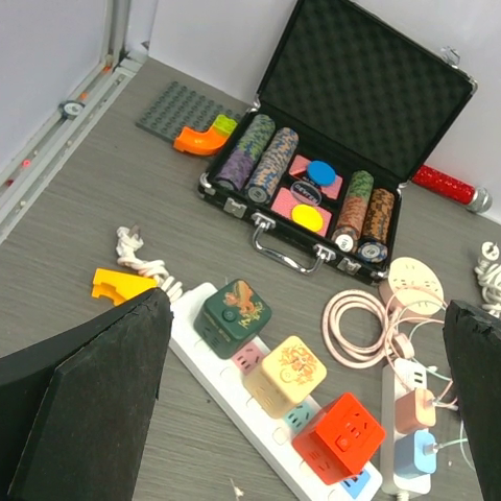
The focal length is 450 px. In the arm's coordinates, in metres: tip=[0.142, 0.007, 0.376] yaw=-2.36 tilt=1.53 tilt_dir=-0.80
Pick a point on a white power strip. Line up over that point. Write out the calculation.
White power strip: at (218, 373)
Going straight down, the gripper lands at: (149, 492)
Offset right in the picture ≈ 0.043 m
Offset up in the picture ≈ 0.113 m
Picture right, in the arm's axes = (cos(yaw), sin(yaw)) = (cos(-2.36), sin(-2.36)) = (-0.710, -0.704)
Picture up, in the arm's axes = (-sin(yaw), cos(yaw)) = (0.704, -0.710)
Move = offset right * picture right + offset up * picture up = 0.043 * (-0.710, -0.704) + 0.113 * (0.704, -0.710) = (0.049, -0.111) m
Goal = tip + move = (0.142, 0.007) + (0.049, -0.111) = (0.191, -0.104) m
Length of the move = sqrt(0.049^2 + (-0.111)^2) = 0.121 m
Lined up before moving (within 0.02 m)? 0.121 >= 0.02, so no
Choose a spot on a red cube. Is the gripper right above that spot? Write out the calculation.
Red cube: at (338, 443)
Going straight down, the gripper lands at: (149, 492)
Offset right in the picture ≈ 0.153 m
Offset up in the picture ≈ 0.039 m
Picture right, in the arm's axes = (cos(yaw), sin(yaw)) = (cos(-2.36), sin(-2.36)) = (-0.710, -0.704)
Picture up, in the arm's axes = (-sin(yaw), cos(yaw)) = (0.704, -0.710)
Move = offset right * picture right + offset up * picture up = 0.153 * (-0.710, -0.704) + 0.039 * (0.704, -0.710) = (-0.081, -0.135) m
Goal = tip + move = (0.142, 0.007) + (-0.081, -0.135) = (0.061, -0.128) m
Length of the move = sqrt((-0.081)^2 + (-0.135)^2) = 0.157 m
Lined up (within 0.02 m)? 0.157 >= 0.02, so no
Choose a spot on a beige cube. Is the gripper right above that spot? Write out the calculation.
Beige cube: at (283, 380)
Going straight down, the gripper lands at: (149, 492)
Offset right in the picture ≈ 0.094 m
Offset up in the picture ≈ 0.091 m
Picture right, in the arm's axes = (cos(yaw), sin(yaw)) = (cos(-2.36), sin(-2.36)) = (-0.710, -0.704)
Picture up, in the arm's axes = (-sin(yaw), cos(yaw)) = (0.704, -0.710)
Move = offset right * picture right + offset up * picture up = 0.094 * (-0.710, -0.704) + 0.091 * (0.704, -0.710) = (-0.003, -0.131) m
Goal = tip + move = (0.142, 0.007) + (-0.003, -0.131) = (0.139, -0.124) m
Length of the move = sqrt((-0.003)^2 + (-0.131)^2) = 0.131 m
Lined up (within 0.02 m)? 0.131 >= 0.02, so no
